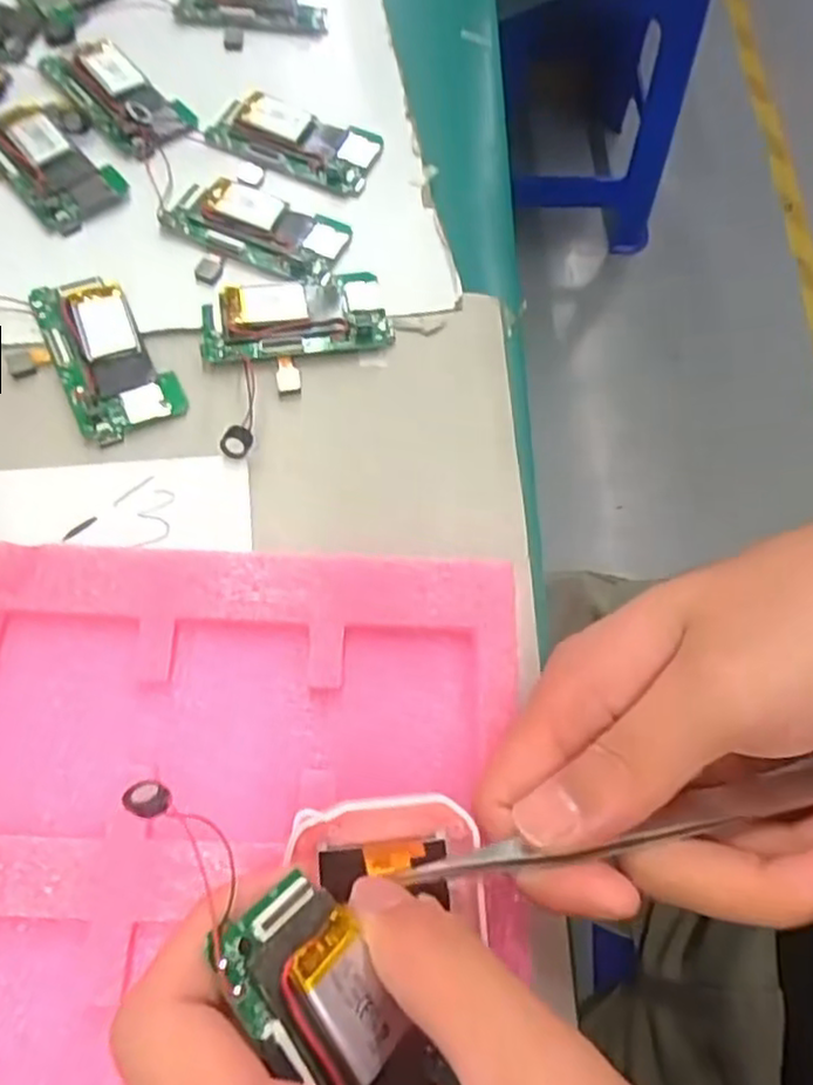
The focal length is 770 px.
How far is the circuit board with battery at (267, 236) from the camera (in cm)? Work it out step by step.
Edges: (180, 198), (338, 261)
Actual span ≈ 7.0 cm
Span in the image = √((338 − 180)² + (261 − 198)²) = 170 px
Distance = focal length × actual span ÷ span in the image = 770 × 7.0 ÷ 170 = 31.7 cm
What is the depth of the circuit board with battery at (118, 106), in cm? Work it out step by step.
Edges: (53, 54), (159, 147)
Actual span ≈ 6.4 cm
Span in the image = √((159 − 53)² + (147 − 54)²) = 141 px
Distance = focal length × actual span ÷ span in the image = 770 × 6.4 ÷ 141 = 35.0 cm
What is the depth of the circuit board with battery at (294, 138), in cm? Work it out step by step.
Edges: (220, 117), (371, 172)
Actual span ≈ 7.1 cm
Span in the image = √((371 − 220)² + (172 − 117)²) = 161 px
Distance = focal length × actual span ÷ span in the image = 770 × 7.1 ÷ 161 = 34.0 cm
